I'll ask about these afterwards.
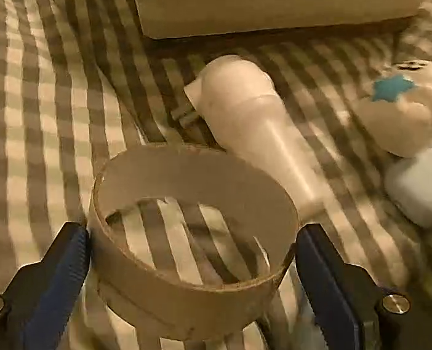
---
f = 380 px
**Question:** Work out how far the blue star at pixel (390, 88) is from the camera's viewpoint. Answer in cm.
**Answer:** 19

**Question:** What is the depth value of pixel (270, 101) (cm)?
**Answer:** 20

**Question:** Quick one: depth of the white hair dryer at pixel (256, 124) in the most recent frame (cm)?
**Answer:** 19

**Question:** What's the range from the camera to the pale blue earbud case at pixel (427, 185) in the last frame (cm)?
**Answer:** 19

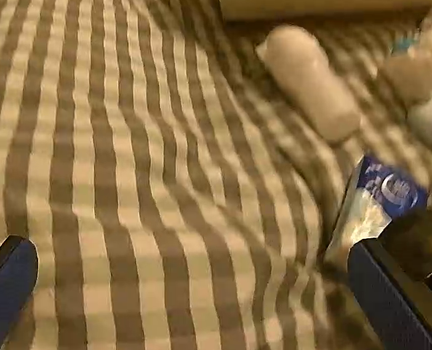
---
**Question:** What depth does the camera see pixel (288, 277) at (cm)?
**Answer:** 16

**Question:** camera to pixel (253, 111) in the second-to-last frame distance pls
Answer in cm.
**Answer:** 20

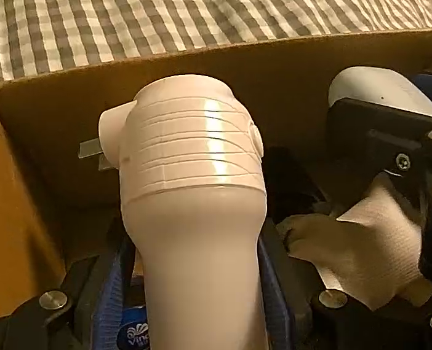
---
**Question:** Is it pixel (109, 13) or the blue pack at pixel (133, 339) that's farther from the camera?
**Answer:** pixel (109, 13)

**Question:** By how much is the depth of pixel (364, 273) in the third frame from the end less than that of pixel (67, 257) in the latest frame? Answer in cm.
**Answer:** 10

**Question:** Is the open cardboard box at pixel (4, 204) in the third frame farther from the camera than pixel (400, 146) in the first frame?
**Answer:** no

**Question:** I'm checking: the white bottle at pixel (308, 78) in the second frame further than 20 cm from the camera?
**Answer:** yes

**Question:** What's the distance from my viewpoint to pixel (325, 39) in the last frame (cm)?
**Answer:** 14

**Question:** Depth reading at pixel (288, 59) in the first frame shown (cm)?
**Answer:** 24

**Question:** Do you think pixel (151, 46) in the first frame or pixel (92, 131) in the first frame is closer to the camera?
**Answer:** pixel (92, 131) in the first frame

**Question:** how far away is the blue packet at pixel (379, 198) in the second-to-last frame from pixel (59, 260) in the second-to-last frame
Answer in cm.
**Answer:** 16

